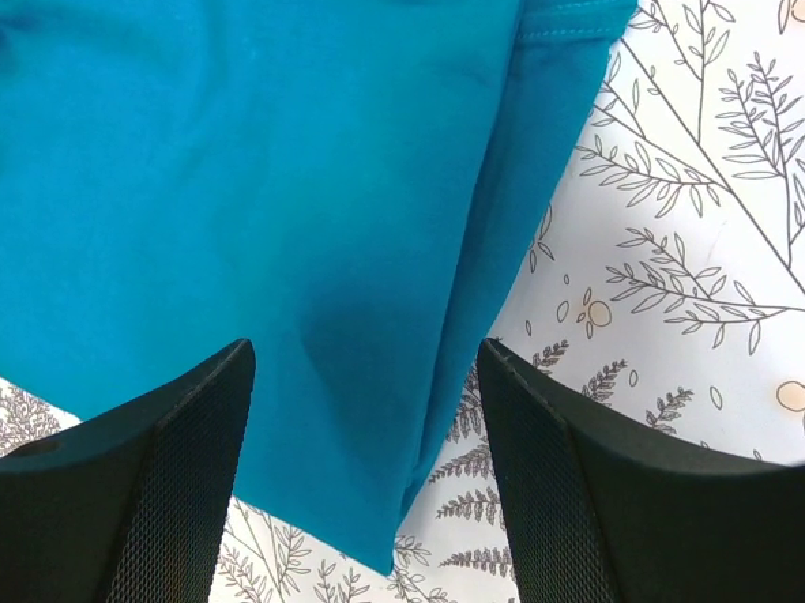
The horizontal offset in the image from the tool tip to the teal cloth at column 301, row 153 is 2.1 cm left.
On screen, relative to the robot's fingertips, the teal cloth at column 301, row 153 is higher.
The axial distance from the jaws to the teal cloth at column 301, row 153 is 6.2 cm.
